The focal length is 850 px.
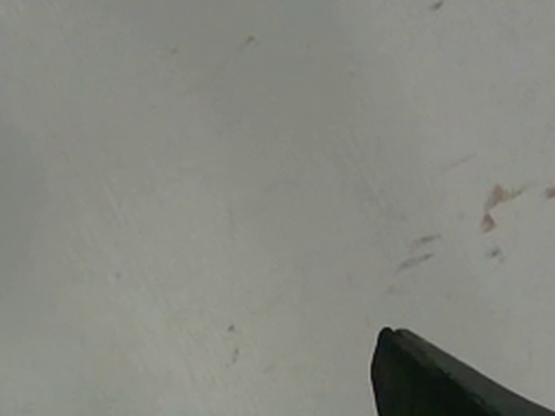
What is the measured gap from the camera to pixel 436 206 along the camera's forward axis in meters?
0.40

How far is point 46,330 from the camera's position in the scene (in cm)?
34.0

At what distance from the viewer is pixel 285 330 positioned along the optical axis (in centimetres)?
37.7

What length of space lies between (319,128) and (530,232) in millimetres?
119

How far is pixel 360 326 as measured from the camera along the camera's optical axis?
390 millimetres

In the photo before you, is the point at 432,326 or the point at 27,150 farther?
the point at 432,326

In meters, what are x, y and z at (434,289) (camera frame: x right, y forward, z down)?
(0.072, 0.402, 0.038)

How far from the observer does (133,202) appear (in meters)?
0.35

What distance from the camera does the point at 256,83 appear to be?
366 mm

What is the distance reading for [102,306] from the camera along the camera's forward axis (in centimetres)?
34.8

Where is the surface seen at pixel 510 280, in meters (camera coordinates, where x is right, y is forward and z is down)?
(0.109, 0.416, 0.035)

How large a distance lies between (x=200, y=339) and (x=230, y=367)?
1.9 centimetres

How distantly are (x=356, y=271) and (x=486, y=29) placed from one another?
0.418ft

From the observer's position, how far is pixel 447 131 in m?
0.40

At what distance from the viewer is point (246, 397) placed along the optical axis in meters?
0.37

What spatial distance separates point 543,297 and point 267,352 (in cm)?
14.1

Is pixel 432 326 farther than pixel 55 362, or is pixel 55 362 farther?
pixel 432 326

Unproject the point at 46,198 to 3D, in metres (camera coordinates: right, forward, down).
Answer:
(-0.094, 0.337, -0.004)

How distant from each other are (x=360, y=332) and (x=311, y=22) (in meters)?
0.14

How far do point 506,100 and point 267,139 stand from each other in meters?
0.12
